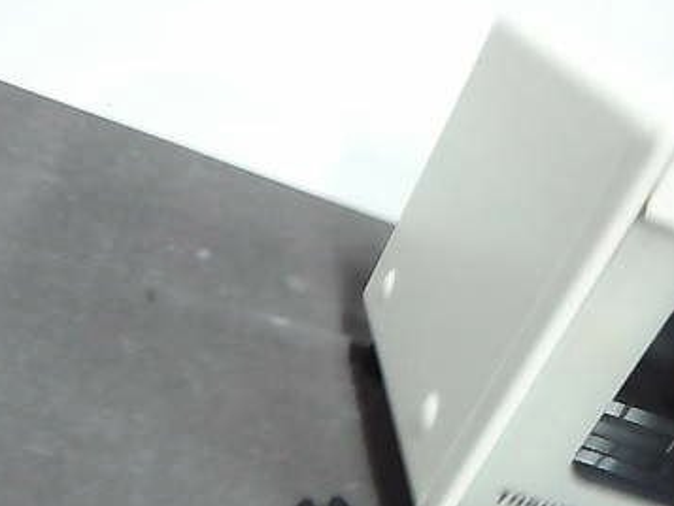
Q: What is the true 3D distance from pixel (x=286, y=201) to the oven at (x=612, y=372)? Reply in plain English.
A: Around 43.8 centimeters.
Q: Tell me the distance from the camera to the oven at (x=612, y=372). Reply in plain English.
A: Close to 31.5 centimeters.
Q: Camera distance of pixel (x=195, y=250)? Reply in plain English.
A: Estimated at 56.2 centimeters.
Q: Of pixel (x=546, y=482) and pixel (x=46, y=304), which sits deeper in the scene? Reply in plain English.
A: Pixel (x=46, y=304), by depth.
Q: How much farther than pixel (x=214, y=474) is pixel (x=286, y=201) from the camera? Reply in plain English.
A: Approximately 35.7 centimeters.
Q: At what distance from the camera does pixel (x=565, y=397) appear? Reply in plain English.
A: Approximately 31.8 centimeters.
